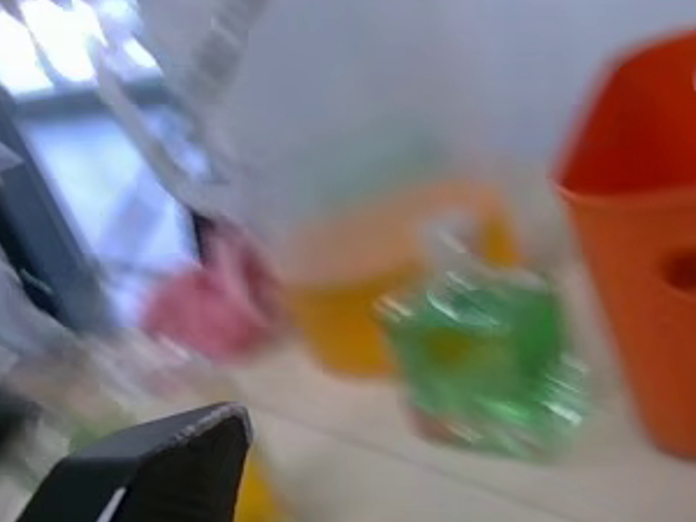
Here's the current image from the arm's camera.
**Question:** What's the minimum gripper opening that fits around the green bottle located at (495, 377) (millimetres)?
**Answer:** 96 millimetres

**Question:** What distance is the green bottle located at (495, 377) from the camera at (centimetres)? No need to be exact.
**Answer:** 48 centimetres

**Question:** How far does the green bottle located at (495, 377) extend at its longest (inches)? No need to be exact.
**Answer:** 5 inches

